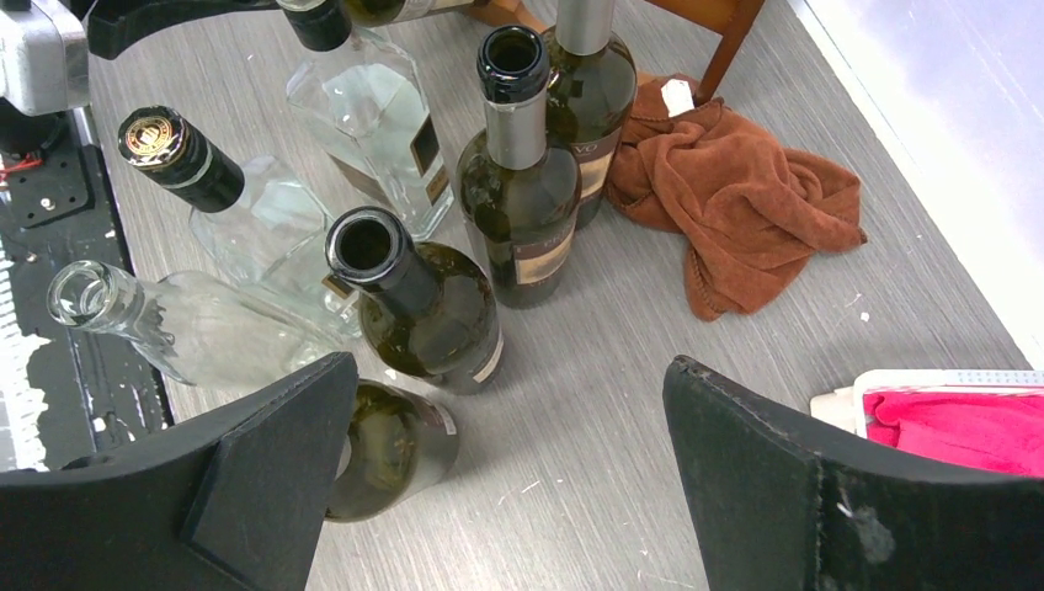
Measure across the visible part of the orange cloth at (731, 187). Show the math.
Physical size ≈ 21.7 cm
Endpoints: (651, 81), (797, 274)
Apparent size = √((797 - 651)² + (274 - 81)²) = 242 px
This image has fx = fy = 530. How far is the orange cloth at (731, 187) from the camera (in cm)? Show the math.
Distance from the camera = focal length · physical size / apparent size = 530 · 21.7 / 242 = 47.5 cm
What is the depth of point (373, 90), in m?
0.307
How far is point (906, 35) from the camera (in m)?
0.473
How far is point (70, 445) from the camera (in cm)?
45.6
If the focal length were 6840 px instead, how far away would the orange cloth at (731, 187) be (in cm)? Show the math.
Distance from the camera = focal length · physical size / apparent size = 6840 · 21.7 / 242 = 613.3 cm
